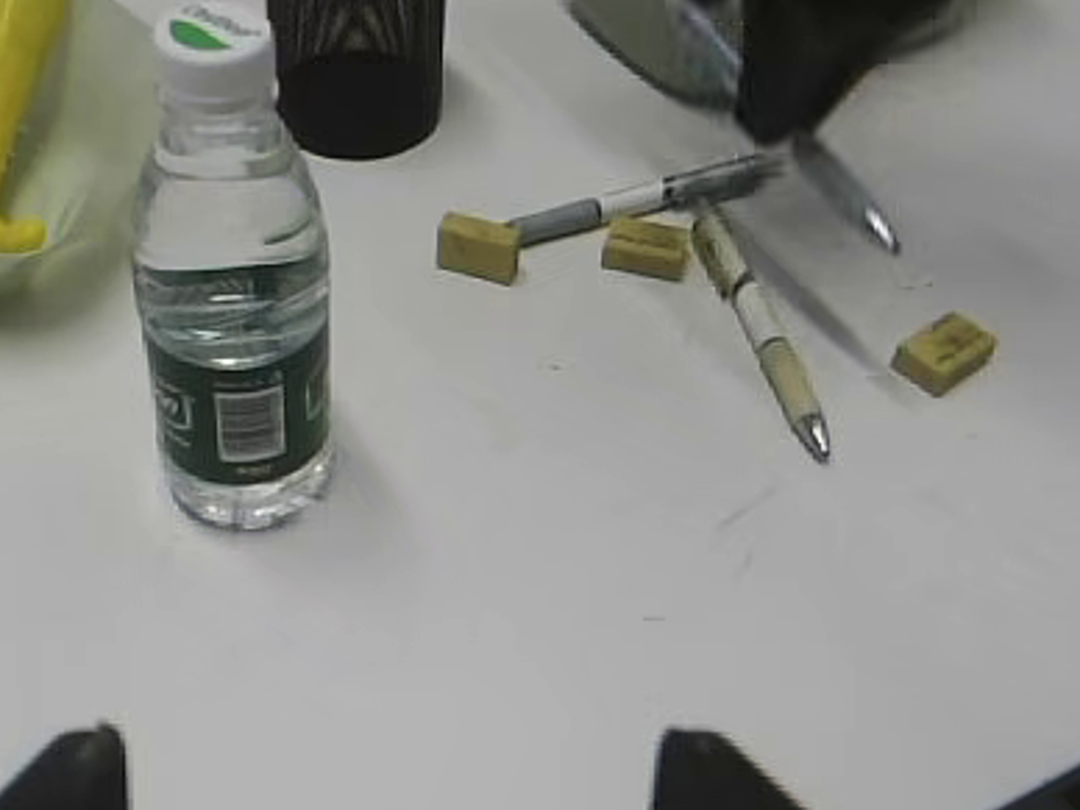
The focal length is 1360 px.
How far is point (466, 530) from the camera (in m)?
0.457
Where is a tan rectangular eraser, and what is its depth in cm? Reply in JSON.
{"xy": [480, 246], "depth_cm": 53.2}
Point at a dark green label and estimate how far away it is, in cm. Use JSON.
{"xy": [237, 427], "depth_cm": 41.7}
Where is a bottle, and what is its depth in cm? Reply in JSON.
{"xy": [232, 243], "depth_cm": 37.5}
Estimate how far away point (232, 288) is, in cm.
38.2
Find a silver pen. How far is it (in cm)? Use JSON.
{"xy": [716, 246], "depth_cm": 54.2}
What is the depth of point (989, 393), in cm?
49.7
